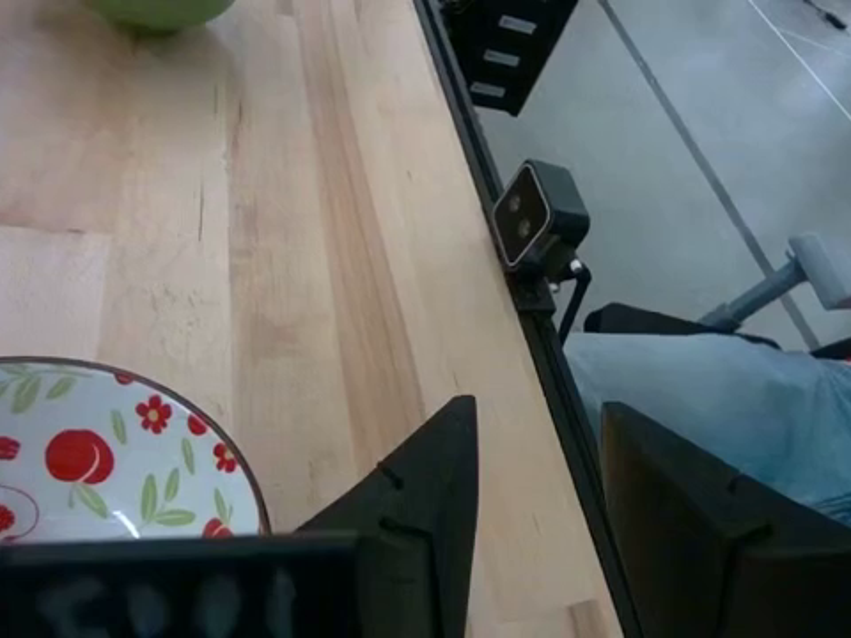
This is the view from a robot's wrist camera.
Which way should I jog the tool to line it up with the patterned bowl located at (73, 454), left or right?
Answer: Left, as far as I can tell.
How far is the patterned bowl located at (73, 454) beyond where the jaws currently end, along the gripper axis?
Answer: The patterned bowl located at (73, 454) is 5 cm ahead.
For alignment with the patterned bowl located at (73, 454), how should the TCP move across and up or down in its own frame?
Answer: In the tool frame, pointing the fingers straight at the patterned bowl located at (73, 454) calls for a shift of 13 cm to the left and 4 cm down.
